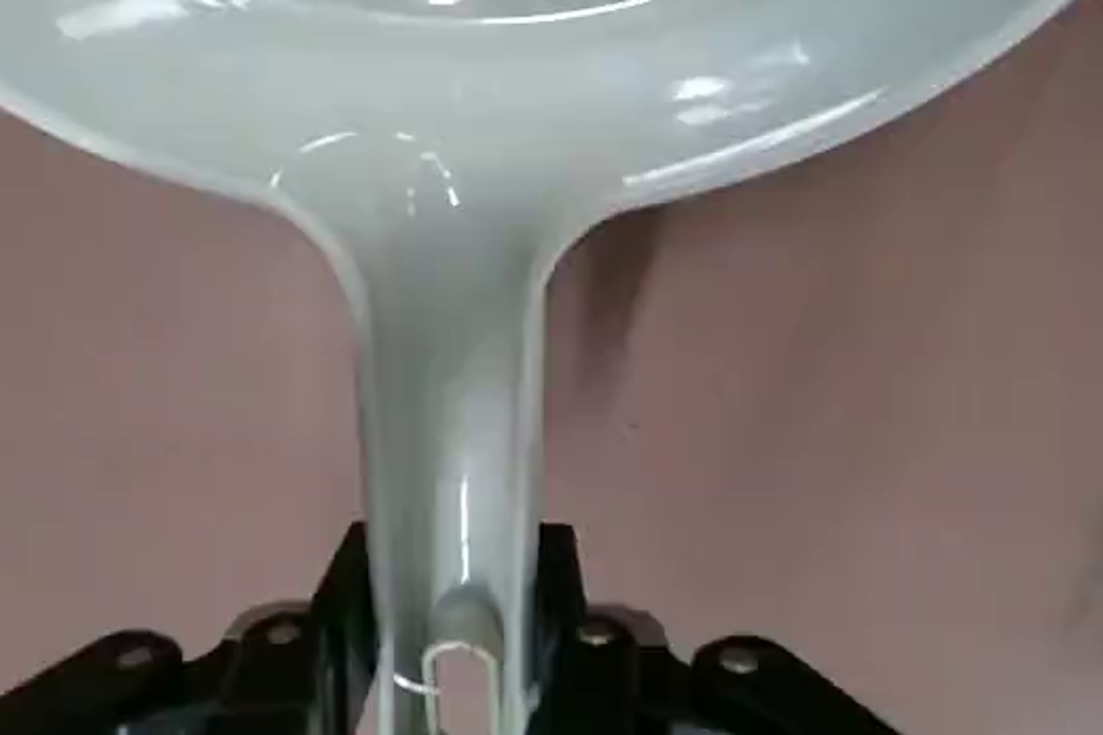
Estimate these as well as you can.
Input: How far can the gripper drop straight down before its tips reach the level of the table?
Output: The drop is 7.2 cm.
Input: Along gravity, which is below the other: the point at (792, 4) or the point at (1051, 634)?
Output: The point at (1051, 634) is lower.
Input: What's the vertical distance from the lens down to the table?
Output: It's 18.3 cm up.
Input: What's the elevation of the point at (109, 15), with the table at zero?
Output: Its height is 4.3 cm.
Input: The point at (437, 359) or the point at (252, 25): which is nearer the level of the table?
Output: The point at (252, 25) is lower.
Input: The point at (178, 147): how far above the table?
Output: It's 6.6 cm up.
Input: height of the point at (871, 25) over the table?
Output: Its height is 5.5 cm.
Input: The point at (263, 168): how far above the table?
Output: It's 6.5 cm up.
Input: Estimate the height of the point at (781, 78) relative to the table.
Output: Its height is 5.5 cm.
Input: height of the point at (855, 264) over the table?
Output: It's 0.0 cm up.
